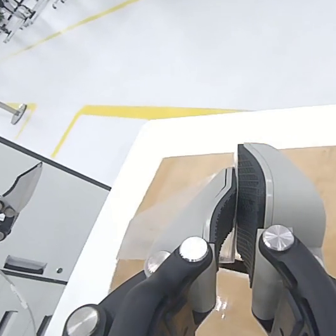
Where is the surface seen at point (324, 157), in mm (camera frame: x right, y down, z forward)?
(137, -5, 256)

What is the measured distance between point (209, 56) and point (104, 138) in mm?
920

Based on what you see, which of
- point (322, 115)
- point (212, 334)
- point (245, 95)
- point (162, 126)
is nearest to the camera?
point (212, 334)

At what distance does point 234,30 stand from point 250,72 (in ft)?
1.38

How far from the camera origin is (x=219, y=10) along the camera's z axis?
205.4 cm

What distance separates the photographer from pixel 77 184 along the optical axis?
3.689 ft

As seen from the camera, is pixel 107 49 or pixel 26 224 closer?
pixel 26 224

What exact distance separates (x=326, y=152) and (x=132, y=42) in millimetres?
2717

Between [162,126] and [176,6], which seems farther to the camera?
[176,6]

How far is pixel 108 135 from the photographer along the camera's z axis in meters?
2.26

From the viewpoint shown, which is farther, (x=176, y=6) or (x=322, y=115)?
(x=176, y=6)

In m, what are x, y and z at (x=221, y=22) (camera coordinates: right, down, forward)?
(0.335, -0.927, 1.964)

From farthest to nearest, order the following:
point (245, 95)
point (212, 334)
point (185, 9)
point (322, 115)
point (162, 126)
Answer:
1. point (185, 9)
2. point (245, 95)
3. point (162, 126)
4. point (322, 115)
5. point (212, 334)

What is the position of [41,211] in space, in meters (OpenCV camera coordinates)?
(-0.376, 0.138, 1.059)

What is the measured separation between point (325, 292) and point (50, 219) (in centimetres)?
108.8

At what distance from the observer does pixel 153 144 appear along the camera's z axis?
31.37 inches

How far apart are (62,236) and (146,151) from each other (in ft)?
1.58

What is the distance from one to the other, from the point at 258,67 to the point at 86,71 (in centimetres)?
201.8

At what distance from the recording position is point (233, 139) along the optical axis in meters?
0.59

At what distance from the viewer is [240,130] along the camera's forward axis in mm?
590

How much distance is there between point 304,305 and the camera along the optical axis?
0.244 feet

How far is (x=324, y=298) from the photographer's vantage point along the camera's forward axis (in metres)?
0.07

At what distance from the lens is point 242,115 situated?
0.61 m
